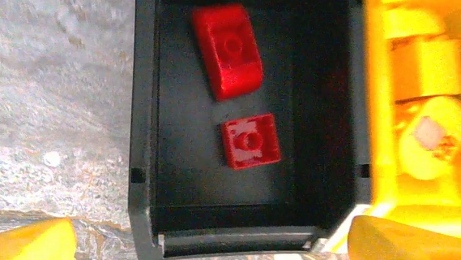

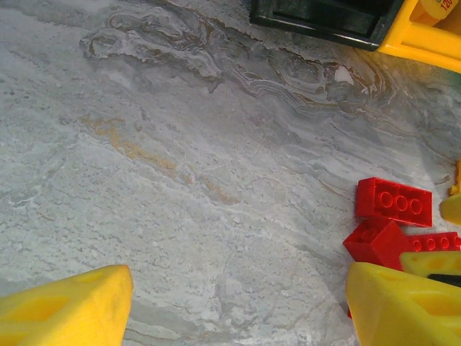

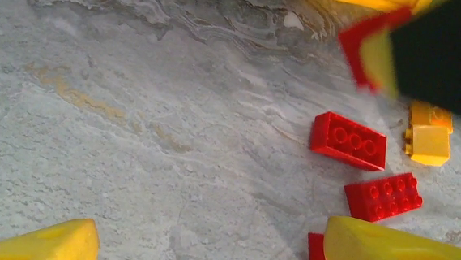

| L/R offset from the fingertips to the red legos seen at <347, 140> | 0.116 m right. |
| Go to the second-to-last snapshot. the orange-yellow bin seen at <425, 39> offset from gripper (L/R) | 0.169 m right. |
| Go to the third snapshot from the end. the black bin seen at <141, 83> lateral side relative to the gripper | Left. |
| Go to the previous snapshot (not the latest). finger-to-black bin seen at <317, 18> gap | 0.218 m. |
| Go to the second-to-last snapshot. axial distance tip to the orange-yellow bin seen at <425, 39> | 0.213 m. |
